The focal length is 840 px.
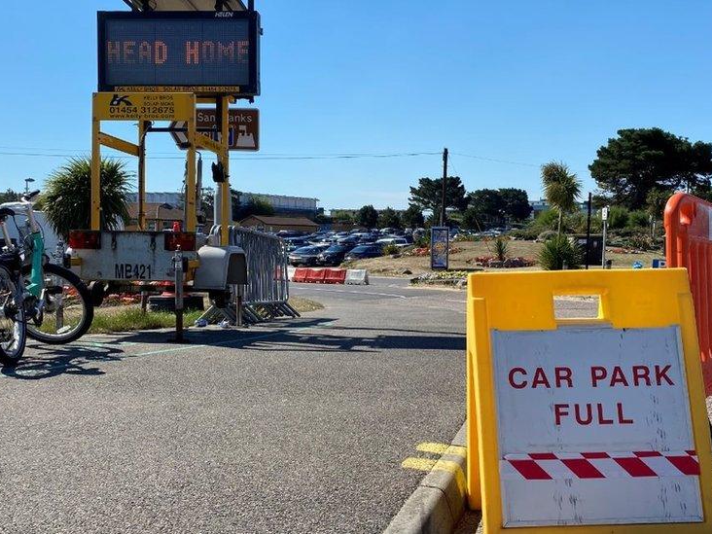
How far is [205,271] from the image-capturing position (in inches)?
408

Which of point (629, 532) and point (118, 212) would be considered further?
point (118, 212)

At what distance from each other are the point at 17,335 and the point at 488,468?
5014mm

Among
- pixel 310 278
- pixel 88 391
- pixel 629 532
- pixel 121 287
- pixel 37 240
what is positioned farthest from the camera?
pixel 310 278

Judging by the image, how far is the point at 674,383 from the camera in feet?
11.3

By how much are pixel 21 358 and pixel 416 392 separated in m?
3.42

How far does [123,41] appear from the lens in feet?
39.4

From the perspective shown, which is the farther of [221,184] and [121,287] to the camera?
[221,184]

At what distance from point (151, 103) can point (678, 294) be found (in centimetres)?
880

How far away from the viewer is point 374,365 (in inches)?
297

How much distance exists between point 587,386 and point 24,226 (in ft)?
20.5

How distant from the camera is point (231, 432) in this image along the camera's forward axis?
490cm

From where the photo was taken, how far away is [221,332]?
1044cm

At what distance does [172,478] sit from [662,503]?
221cm

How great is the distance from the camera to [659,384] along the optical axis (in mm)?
3452

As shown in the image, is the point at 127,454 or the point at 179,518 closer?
the point at 179,518

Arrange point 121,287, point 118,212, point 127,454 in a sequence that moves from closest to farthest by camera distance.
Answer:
point 127,454 → point 121,287 → point 118,212

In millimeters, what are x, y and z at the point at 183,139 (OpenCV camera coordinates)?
(-3038, -2247, 14969)

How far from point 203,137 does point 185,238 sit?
287cm

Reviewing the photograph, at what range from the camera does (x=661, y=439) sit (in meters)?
3.39

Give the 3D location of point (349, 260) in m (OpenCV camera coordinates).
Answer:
(-0.37, -0.41, 50.93)

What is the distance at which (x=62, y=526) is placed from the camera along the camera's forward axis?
3.37 metres

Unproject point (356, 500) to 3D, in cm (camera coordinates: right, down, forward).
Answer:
(0, 106, 381)
